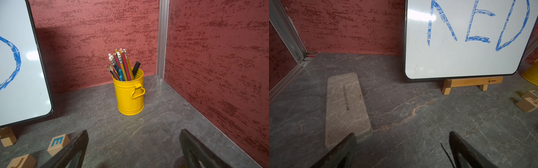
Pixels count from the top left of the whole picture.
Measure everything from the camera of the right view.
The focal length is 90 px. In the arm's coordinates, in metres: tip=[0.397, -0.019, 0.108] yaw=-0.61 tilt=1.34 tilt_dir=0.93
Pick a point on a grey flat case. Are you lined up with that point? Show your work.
Grey flat case: at (345, 107)
Going straight down, the gripper lands at: (395, 162)
Error right in the image ≈ -0.099 m
Error up in the image ≈ 0.069 m
Image right, in the arm's axes = (cos(yaw), sin(yaw)) = (cos(-0.61), sin(-0.61)) = (0.820, -0.573)
Image up, in the arm's axes = (-sin(yaw), cos(yaw)) = (0.573, 0.820)
Move = error right × image right + error up × image up = -0.099 × (0.820, -0.573) + 0.069 × (0.573, 0.820) = (-0.042, 0.113) m
New position = tip + move = (0.397, -0.019) + (-0.042, 0.113) = (0.355, 0.094) m
Length of the move = √((-0.042)² + 0.113²) = 0.121 m
Lined up (within 0.02 m)? 0.121 ≥ 0.02, so no
